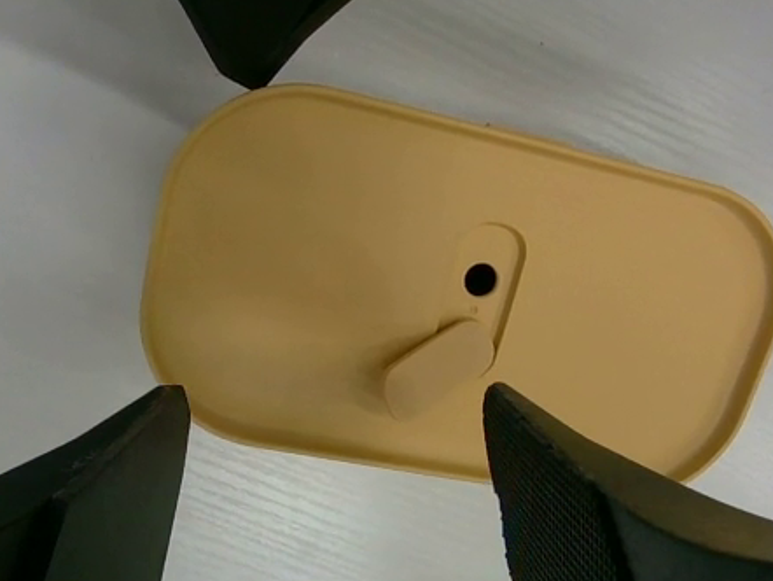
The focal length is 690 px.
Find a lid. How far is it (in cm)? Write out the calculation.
Pixel: (364, 261)
Edge pixels: (156, 234), (757, 379)
Span in pixels = sqrt((757 - 156)^2 + (379 - 234)^2) = 618 px
Physical span: about 18.9 cm
Distance from the camera = focal length * physical span / span in pixels = 690 * 18.9 / 618 = 21.1 cm
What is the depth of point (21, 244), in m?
0.23
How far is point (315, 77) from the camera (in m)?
0.23
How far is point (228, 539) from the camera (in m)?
0.27
